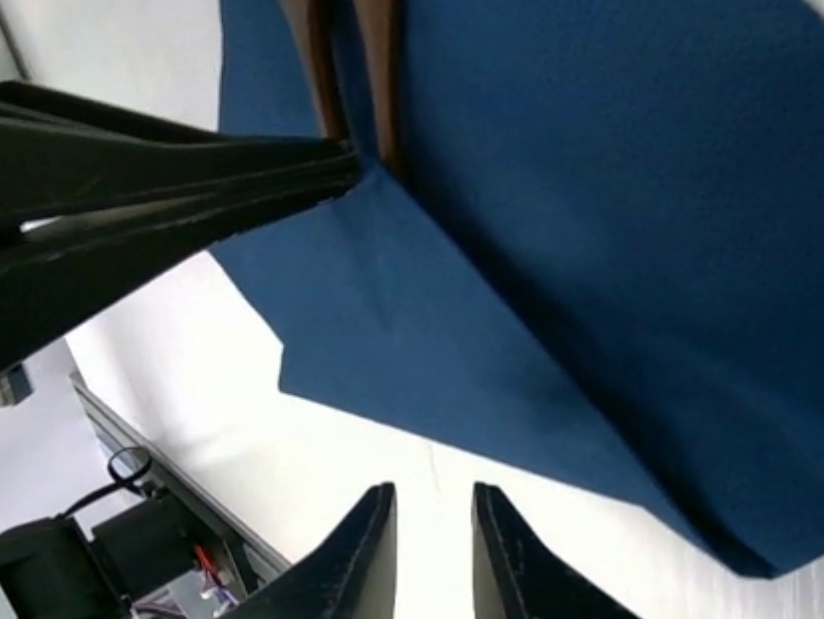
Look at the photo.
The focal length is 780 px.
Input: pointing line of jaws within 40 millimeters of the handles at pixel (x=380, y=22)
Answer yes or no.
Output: No
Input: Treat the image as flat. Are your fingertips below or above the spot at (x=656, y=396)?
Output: Below
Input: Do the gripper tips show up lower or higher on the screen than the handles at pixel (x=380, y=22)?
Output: Lower
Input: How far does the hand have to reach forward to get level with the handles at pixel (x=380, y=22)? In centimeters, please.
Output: 7.7
